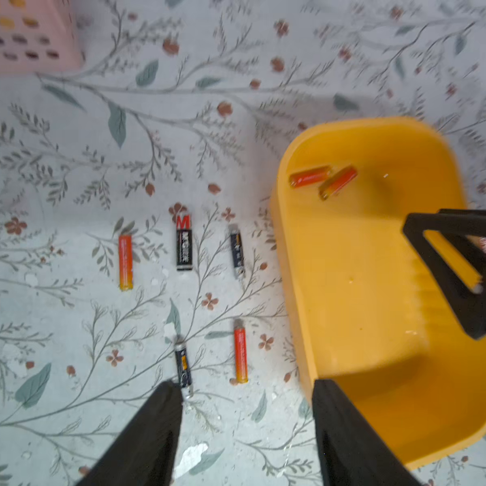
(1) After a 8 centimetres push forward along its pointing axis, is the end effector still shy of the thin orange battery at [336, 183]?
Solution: Yes
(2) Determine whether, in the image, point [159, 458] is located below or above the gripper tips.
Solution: Below
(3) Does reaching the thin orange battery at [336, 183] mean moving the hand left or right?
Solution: Right
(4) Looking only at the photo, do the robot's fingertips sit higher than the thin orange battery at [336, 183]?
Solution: No
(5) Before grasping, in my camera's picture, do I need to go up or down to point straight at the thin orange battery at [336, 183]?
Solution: Up
